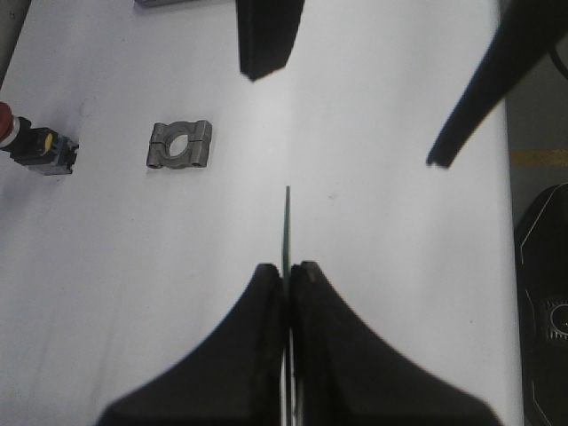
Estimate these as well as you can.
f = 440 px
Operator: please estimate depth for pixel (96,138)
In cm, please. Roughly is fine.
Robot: About 40 cm.
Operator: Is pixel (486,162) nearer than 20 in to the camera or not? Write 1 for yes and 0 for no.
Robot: 1
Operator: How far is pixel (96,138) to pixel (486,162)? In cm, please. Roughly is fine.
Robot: About 33 cm.
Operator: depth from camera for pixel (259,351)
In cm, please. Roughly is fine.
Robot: About 7 cm.
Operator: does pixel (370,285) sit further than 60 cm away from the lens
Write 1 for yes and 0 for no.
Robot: 0
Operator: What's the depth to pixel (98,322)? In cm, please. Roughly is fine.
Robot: About 34 cm.
